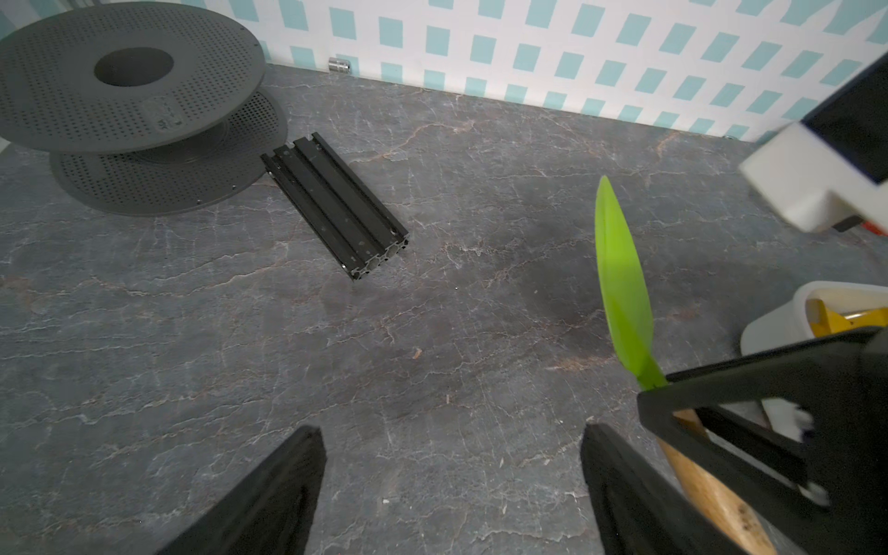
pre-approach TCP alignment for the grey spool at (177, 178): Left: 9.8 inches, up: 1.1 inches
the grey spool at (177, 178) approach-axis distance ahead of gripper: 9.0 inches
